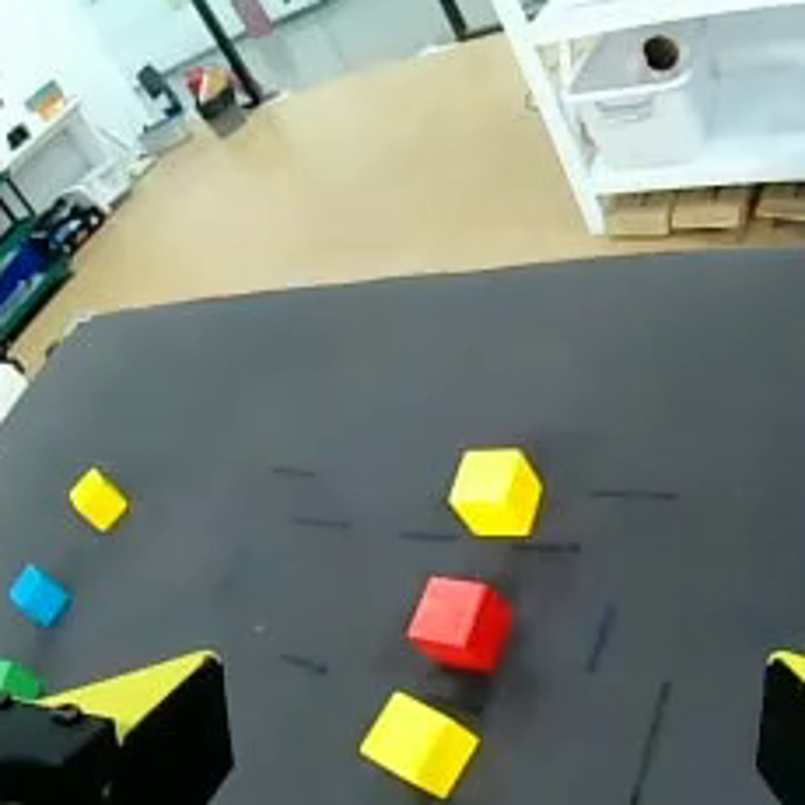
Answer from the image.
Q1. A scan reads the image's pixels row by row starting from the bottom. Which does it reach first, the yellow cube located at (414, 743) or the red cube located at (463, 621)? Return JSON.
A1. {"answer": "the yellow cube"}

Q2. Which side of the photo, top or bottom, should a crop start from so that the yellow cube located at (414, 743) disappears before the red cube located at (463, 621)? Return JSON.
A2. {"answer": "bottom"}

